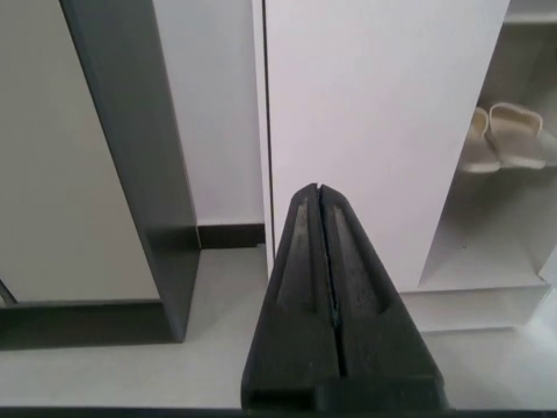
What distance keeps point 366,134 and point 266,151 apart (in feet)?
0.378

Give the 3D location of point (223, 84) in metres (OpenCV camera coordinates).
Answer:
(-0.094, -0.213, 0.653)

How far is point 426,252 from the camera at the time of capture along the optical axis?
21.63 inches

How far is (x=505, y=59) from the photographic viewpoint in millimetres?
628

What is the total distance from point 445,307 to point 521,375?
16.2 cm

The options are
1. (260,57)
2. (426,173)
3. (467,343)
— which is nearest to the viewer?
(260,57)

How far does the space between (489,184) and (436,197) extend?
35.5 cm

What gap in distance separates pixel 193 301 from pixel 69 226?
1.065ft

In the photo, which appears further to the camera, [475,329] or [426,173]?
[475,329]

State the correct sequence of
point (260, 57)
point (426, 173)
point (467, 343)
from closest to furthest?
point (260, 57)
point (426, 173)
point (467, 343)

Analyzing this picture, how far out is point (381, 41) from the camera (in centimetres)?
36.6

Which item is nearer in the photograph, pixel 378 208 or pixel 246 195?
pixel 378 208

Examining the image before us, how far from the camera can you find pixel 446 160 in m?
0.453

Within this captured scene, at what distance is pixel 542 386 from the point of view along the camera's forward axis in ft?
2.023

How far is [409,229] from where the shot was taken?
1.712ft

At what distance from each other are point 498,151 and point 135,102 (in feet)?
1.654

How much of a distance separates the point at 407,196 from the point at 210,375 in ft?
1.433

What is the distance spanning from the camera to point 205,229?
841 mm

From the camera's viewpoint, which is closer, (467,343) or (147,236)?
(147,236)

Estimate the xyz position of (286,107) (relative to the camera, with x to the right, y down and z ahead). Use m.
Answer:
(0.008, -0.108, 0.406)

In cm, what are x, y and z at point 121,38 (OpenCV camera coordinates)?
(-18.5, -20.1, 45.3)

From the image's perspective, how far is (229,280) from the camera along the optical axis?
0.798m

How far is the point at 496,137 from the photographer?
0.556 meters
